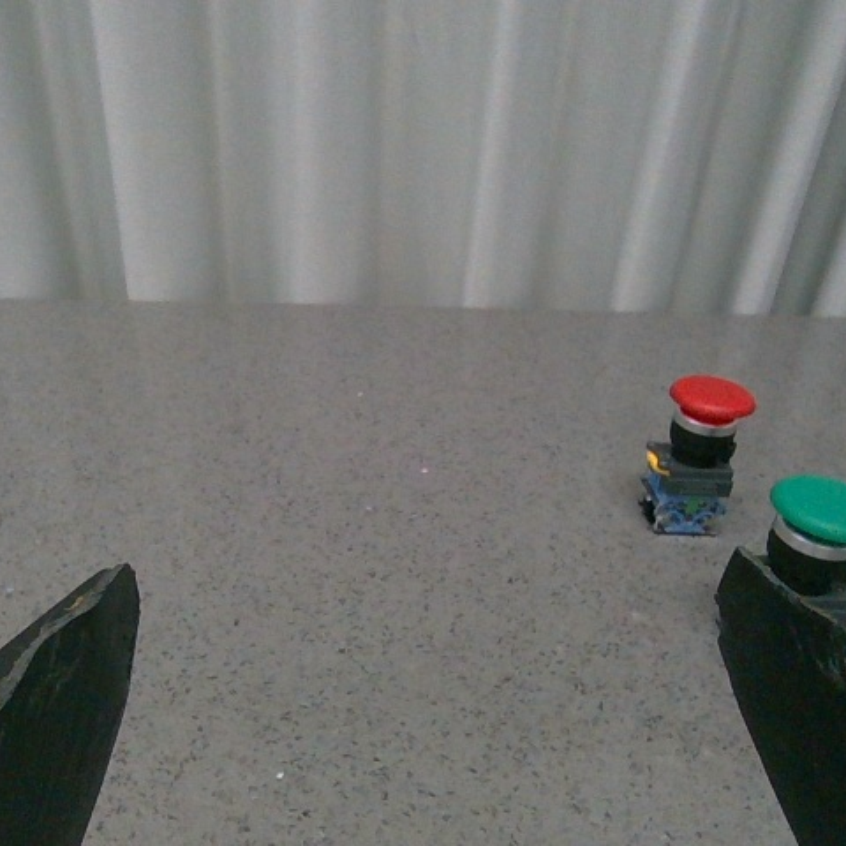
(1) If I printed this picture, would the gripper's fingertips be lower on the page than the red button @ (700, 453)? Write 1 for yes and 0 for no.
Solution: 1.
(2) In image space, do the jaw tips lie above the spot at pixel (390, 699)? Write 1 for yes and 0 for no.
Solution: 1.
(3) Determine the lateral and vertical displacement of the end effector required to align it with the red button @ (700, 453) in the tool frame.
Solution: In the end effector's frame, pointing the fingers straight at the red button @ (700, 453) calls for a shift of 0.162 metres right and 0.110 metres down.
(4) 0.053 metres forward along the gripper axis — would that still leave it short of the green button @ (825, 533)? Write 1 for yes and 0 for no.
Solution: 1
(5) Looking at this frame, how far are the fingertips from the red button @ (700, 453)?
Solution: Approximately 0.289 metres.
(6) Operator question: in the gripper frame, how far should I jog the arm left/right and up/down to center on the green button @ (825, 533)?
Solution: It's 0.162 metres right and 0.087 metres down in the gripper's frame.
